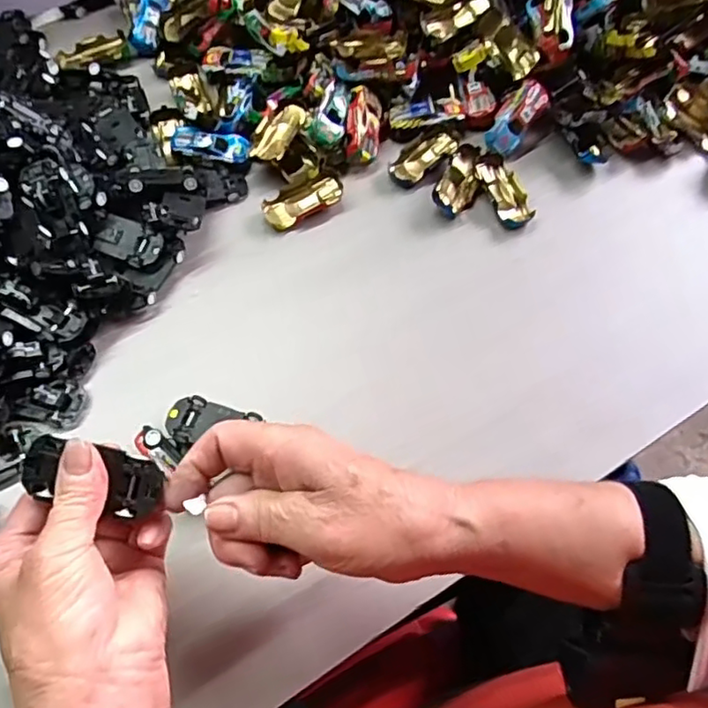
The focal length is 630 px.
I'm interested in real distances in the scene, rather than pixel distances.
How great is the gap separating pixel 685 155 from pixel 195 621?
1.673 ft

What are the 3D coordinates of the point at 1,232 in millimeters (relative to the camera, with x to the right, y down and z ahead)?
(-233, -80, 412)

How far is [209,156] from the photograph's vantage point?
495mm

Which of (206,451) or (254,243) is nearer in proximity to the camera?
(206,451)

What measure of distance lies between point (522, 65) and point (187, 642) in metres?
0.489

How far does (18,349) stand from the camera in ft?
1.310

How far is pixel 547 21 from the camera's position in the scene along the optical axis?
0.519 m

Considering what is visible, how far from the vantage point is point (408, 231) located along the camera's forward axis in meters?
0.487

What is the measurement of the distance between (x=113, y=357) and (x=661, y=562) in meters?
0.352

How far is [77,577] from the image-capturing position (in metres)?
0.256

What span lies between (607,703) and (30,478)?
29.7 cm

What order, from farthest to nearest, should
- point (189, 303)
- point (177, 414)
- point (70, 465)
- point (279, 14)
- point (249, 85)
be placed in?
point (279, 14)
point (249, 85)
point (189, 303)
point (177, 414)
point (70, 465)

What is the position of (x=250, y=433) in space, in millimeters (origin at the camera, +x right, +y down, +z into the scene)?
(-48, 37, 289)

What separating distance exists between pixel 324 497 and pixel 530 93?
1.297 feet

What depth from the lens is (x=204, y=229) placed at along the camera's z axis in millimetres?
480

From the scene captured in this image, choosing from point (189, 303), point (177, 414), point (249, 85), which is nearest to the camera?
point (177, 414)

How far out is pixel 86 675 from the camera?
9.54 inches

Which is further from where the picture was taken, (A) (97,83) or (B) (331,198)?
(A) (97,83)

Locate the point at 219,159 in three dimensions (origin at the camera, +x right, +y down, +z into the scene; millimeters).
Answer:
(-106, -154, 495)

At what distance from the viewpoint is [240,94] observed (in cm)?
50.6

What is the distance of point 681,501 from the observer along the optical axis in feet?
0.979

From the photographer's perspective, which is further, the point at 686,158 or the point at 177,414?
the point at 686,158

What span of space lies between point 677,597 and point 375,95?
0.411m
